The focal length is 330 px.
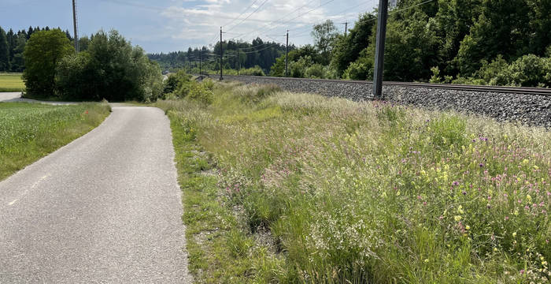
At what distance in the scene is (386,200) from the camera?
374cm

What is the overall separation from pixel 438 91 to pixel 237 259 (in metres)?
12.5

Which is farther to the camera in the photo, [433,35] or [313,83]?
[433,35]

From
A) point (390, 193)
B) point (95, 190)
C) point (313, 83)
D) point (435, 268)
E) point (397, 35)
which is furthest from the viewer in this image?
point (397, 35)

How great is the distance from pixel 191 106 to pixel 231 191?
21.2 meters

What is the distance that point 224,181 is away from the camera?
7.60 meters

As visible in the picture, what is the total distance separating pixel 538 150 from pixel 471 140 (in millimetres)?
976

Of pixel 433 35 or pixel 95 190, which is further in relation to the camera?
pixel 433 35

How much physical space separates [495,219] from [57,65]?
245 ft

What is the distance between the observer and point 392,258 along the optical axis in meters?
3.23

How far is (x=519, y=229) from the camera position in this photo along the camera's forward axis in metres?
3.09

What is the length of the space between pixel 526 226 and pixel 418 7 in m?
52.9

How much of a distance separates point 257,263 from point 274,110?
49.5 ft

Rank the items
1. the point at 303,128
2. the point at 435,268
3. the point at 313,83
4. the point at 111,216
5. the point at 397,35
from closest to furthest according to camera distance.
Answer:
1. the point at 435,268
2. the point at 111,216
3. the point at 303,128
4. the point at 313,83
5. the point at 397,35

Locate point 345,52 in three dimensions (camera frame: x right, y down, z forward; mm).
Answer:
(11044, -14164, 52344)

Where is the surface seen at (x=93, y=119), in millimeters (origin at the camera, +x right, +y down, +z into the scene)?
(-11599, -1428, 21016)

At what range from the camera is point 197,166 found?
31.3 feet

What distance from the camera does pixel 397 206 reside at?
3.70 metres

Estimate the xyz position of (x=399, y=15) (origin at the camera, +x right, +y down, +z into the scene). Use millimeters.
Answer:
(19197, -19563, 51125)

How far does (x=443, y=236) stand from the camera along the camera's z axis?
11.1ft

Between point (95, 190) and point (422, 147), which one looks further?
point (95, 190)

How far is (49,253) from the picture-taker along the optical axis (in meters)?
4.48

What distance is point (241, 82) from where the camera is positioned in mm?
43250
